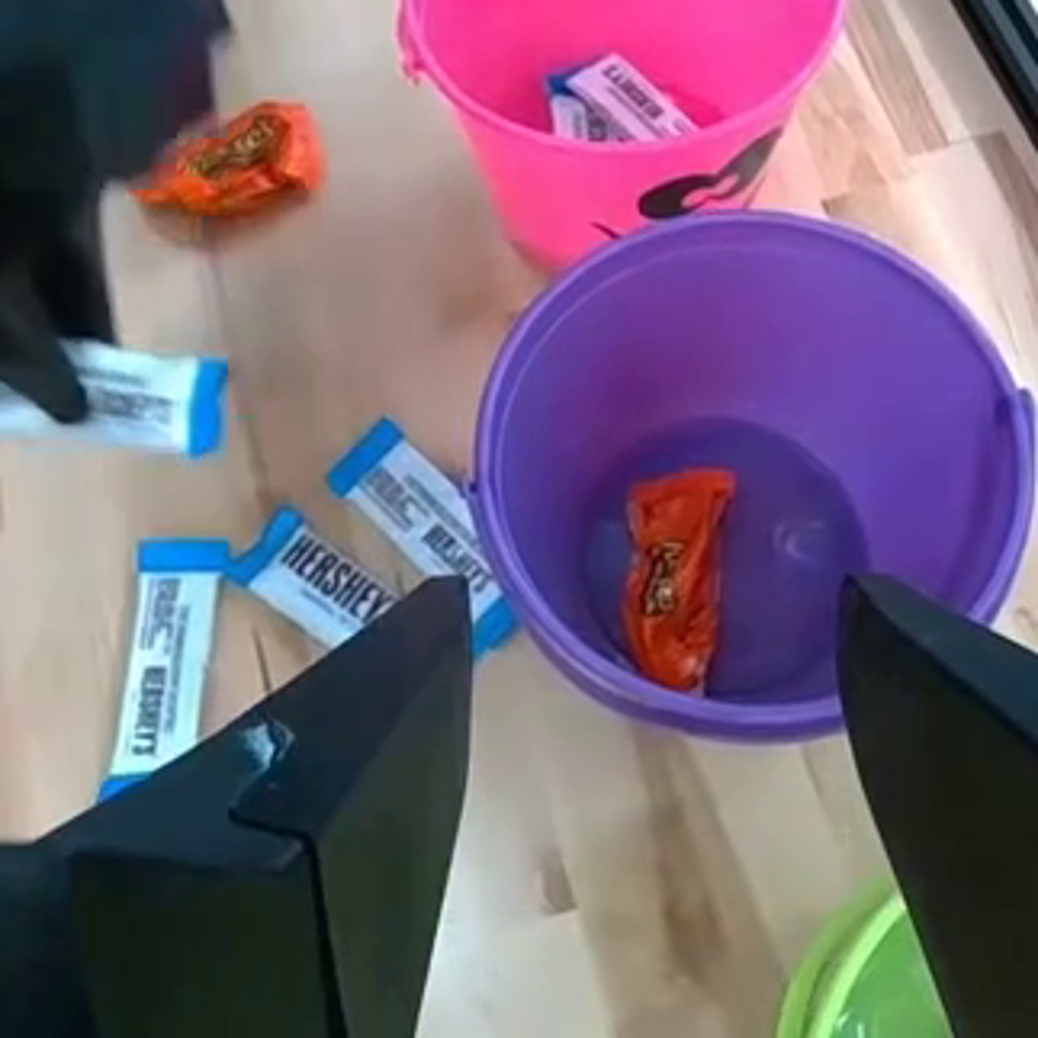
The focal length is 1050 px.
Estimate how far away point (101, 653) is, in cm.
38.3
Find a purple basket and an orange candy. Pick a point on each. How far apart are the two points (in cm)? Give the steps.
Purple basket: pixel (750, 461), depth ≈ 39.3 cm
Orange candy: pixel (679, 573), depth ≈ 35.9 cm
Offset across the image ≈ 4.8 cm
Depth offset = 39.3 - 35.9 = 3.4 cm
Distance = √(offset across the image² + depth offset²) = √(4.8² + 3.4²) = 5.9 cm
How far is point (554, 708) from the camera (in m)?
0.369
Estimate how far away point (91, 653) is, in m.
0.383
